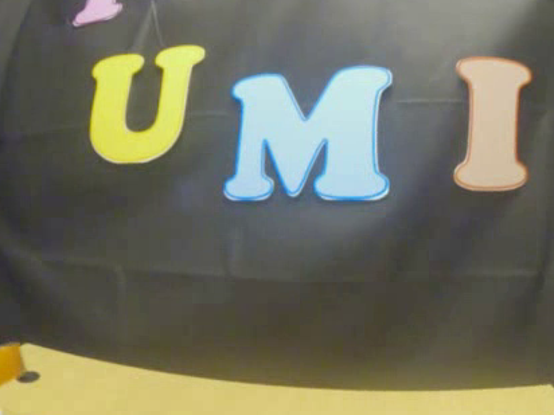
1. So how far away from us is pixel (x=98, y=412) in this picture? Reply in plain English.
It's 0.622 m away.
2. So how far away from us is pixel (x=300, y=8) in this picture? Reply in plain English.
It's 0.913 m away.
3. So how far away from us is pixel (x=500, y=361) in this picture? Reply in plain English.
It's 0.740 m away.
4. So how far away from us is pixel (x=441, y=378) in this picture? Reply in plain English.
It's 0.775 m away.
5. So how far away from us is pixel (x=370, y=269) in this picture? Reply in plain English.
It's 0.826 m away.
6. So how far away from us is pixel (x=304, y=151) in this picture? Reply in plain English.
It's 0.881 m away.
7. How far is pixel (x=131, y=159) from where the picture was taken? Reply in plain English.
1.010 m, roughly.
